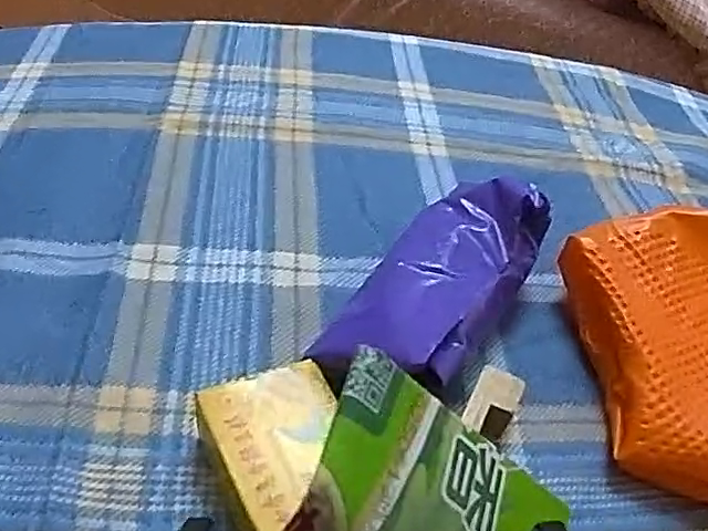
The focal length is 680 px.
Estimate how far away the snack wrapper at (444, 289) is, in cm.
16.5
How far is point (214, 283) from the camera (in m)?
0.171
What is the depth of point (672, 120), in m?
0.292
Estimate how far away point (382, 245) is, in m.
0.192
